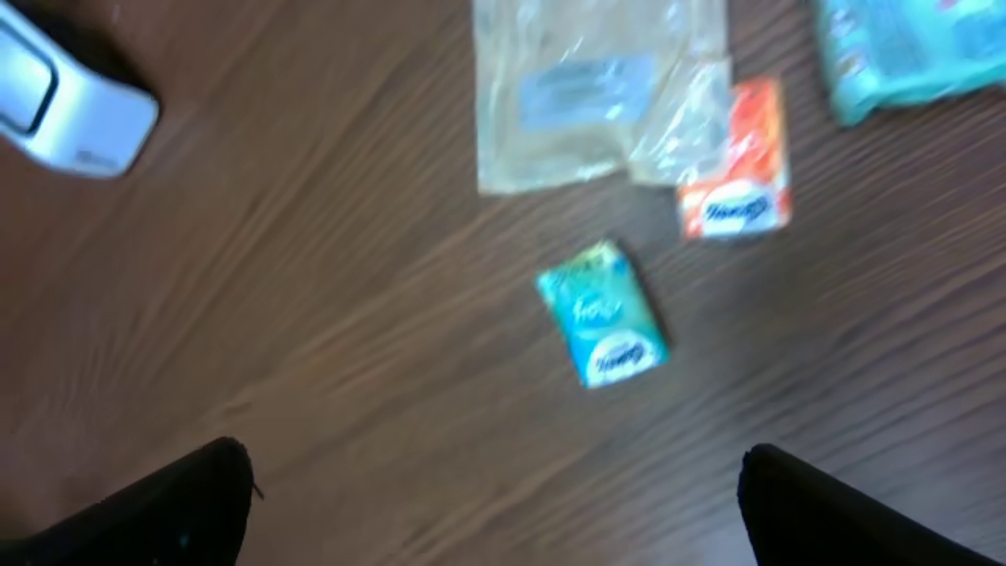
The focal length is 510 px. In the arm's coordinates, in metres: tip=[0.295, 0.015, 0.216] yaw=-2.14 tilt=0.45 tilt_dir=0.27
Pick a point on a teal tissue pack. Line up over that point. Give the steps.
Teal tissue pack: at (591, 291)
Spot straight below the gripper: (622, 302)
Gap right in the image ≈ -0.016 m
Gap up in the image ≈ 0.005 m
Image right, in the arm's axes = (cos(yaw), sin(yaw)) = (cos(-2.14), sin(-2.14)) = (-0.539, -0.842)
Image up, in the arm's axes = (-sin(yaw), cos(yaw)) = (0.842, -0.539)
Move = gap right × image right + gap up × image up = -0.016 × (-0.539, -0.842) + 0.005 × (0.842, -0.539) = (0.013, 0.011) m
Goal = tip + move = (0.295, 0.015) + (0.013, 0.011) = (0.308, 0.026) m
Length of the move = √(0.013² + 0.011²) = 0.017 m
Lined up before moving (within 0.02 m)? 0.017 < 0.02, so yes
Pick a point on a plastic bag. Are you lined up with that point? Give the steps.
Plastic bag: at (602, 102)
Spot straight below the gripper: (622, 302)
Gap right in the image ≈ -0.014 m
Gap up in the image ≈ 0.105 m
Image right, in the arm's axes = (cos(yaw), sin(yaw)) = (cos(-2.14), sin(-2.14)) = (-0.539, -0.842)
Image up, in the arm's axes = (-sin(yaw), cos(yaw)) = (0.842, -0.539)
Move = gap right × image right + gap up × image up = -0.014 × (-0.539, -0.842) + 0.105 × (0.842, -0.539) = (0.096, -0.045) m
Goal = tip + move = (0.295, 0.015) + (0.096, -0.045) = (0.391, -0.030) m
Length of the move = √(0.096² + (-0.045)²) = 0.106 m
Lined up (within 0.02 m)? 0.106 ≥ 0.02, so no
